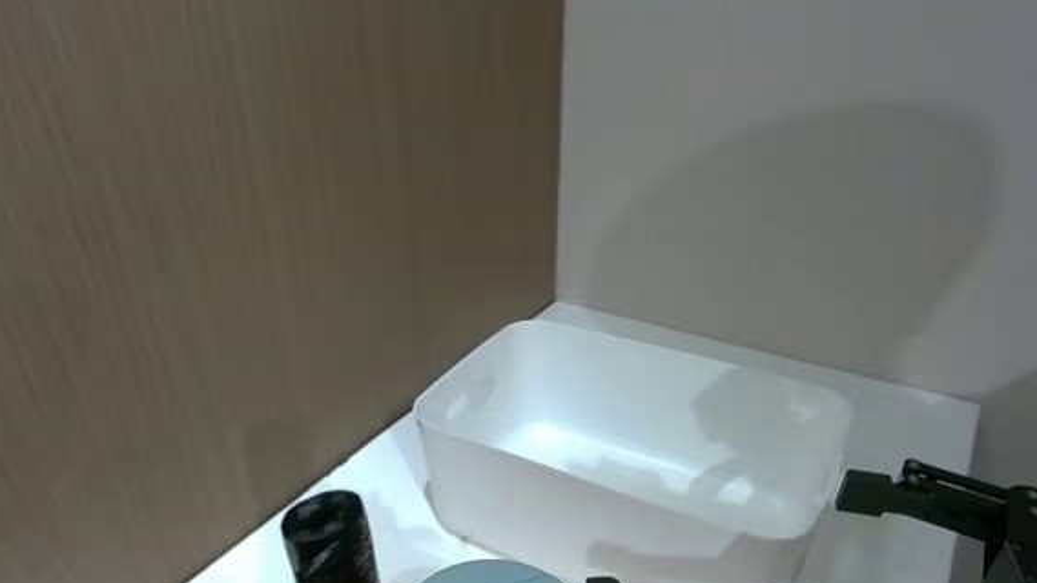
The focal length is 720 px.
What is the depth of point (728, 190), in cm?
78.4
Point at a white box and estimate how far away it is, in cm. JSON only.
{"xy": [664, 470], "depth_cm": 66.0}
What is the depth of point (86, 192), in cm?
42.6
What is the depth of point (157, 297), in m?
0.48
